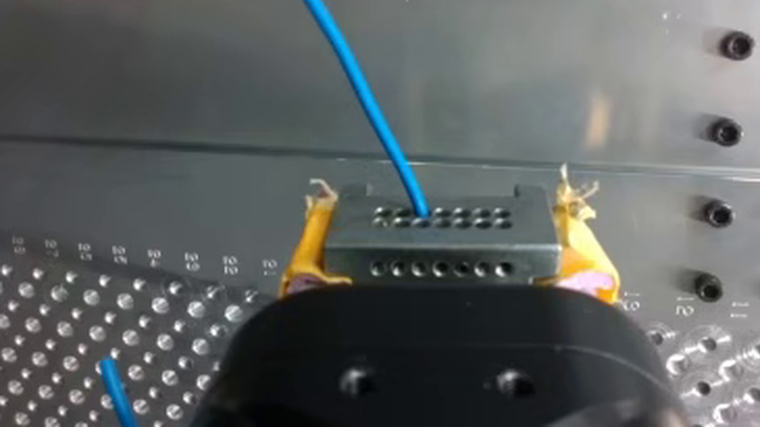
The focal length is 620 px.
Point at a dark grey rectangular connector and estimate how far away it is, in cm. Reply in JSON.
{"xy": [486, 240], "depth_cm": 11.9}
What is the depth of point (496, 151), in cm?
24.7
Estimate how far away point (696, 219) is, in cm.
23.6
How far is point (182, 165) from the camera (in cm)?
28.2
